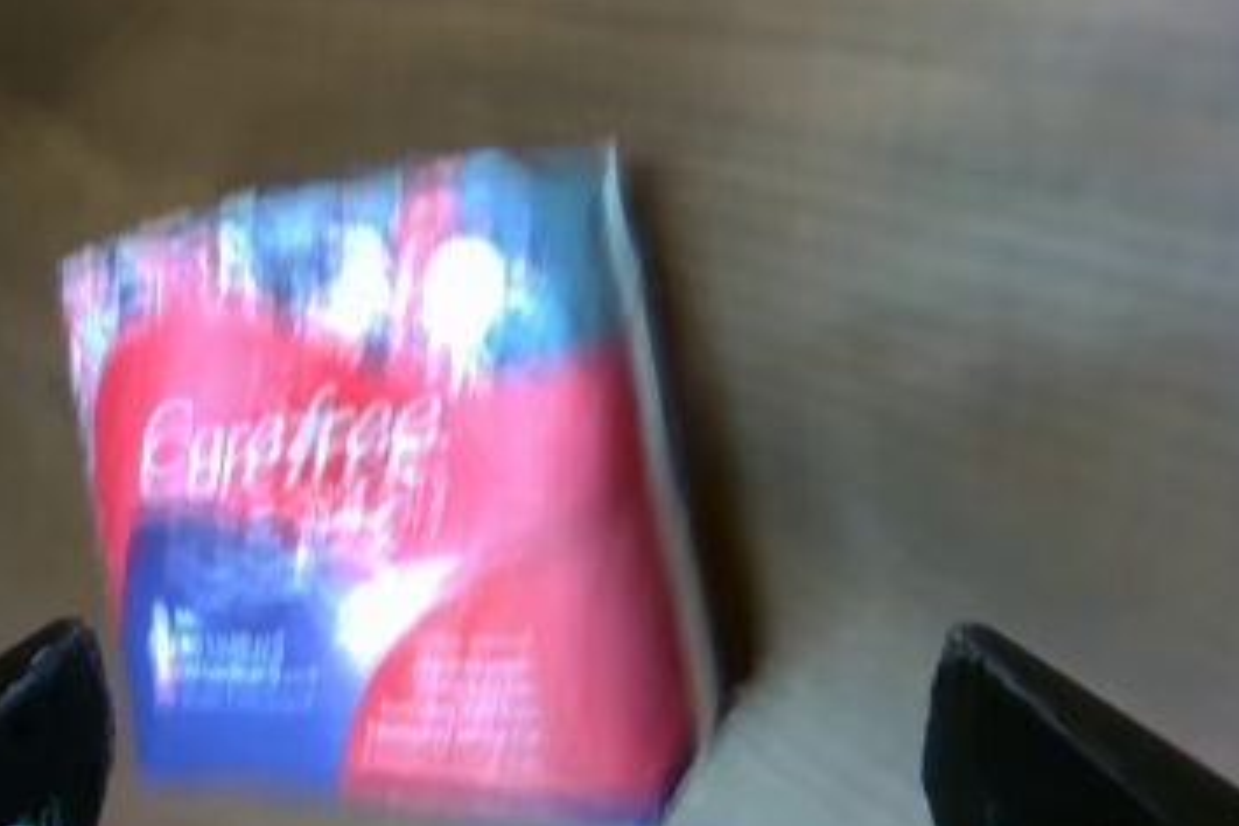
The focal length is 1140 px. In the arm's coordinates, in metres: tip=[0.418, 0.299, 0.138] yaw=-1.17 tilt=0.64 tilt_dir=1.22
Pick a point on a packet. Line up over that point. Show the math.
Packet: at (400, 565)
Going straight down, the gripper lands at: (866, 444)
Error right in the picture: about -0.071 m
Error up in the picture: about -0.020 m
Picture right, in the arm's axes = (cos(yaw), sin(yaw)) = (cos(-1.17), sin(-1.17)) = (0.390, -0.921)
Picture up, in the arm's axes = (-sin(yaw), cos(yaw)) = (0.921, 0.390)
Move = error right * picture right + error up * picture up = -0.071 * (0.390, -0.921) + (-0.020) * (0.921, 0.390) = (-0.046, 0.058) m
Goal = tip + move = (0.418, 0.299) + (-0.046, 0.058) = (0.372, 0.357) m
Distance to move = sqrt((-0.046)^2 + 0.058^2) = 0.074 m
Lined up to begin with (within 0.02 m)? 0.074 >= 0.02, so no
